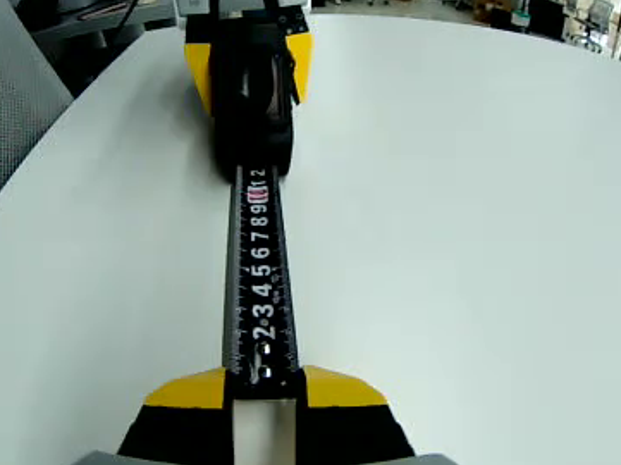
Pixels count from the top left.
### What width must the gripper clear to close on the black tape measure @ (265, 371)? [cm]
2.4cm

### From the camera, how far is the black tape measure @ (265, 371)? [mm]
119mm

